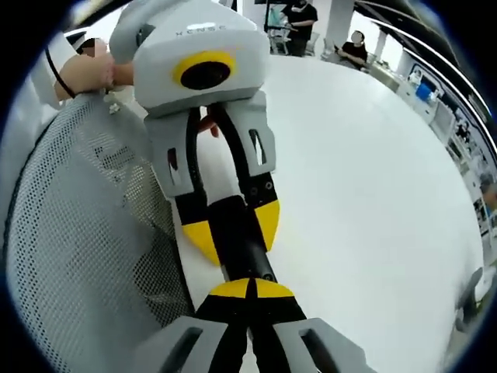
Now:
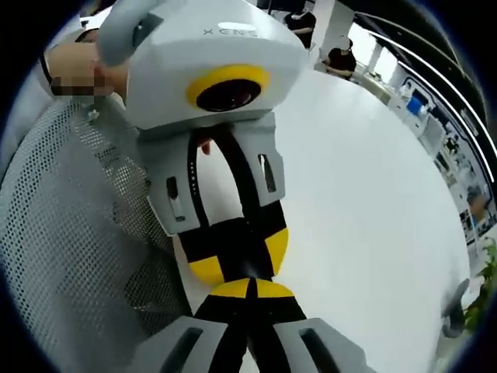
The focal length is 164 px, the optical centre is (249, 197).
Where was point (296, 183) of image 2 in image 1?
[301, 165]
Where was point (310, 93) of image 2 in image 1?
[316, 83]
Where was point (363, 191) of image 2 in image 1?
[371, 174]
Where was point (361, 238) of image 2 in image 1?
[369, 220]
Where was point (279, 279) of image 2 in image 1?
[283, 257]
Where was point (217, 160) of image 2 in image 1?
[224, 147]
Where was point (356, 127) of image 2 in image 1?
[364, 113]
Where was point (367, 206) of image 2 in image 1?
[375, 188]
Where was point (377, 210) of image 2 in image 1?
[385, 193]
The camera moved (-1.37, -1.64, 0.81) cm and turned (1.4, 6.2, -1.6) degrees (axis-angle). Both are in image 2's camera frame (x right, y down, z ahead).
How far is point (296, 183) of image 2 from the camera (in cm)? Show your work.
Same point in image 1: (301, 165)
Lens distortion: small
Without the rotation = (301, 165) rotated by (-1.4, -6.2, 1.6) degrees = (283, 171)
Shift in x = 283 - 296 = -13 px
Pixels from centre = 283 - 249 = 34 px
Depth = (focal length · move right - pixels from centre · move ahead) / shift = (164 · (-1.37) - 34 · 0.81) / (-13) = (-224.68 - 27.54) / (-13) = -252.22 / (-13) = 19.4 cm
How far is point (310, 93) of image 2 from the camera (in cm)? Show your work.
Same point in image 1: (316, 83)
Lens distortion: too large to triangulate
Depth ≈ 37.8 cm
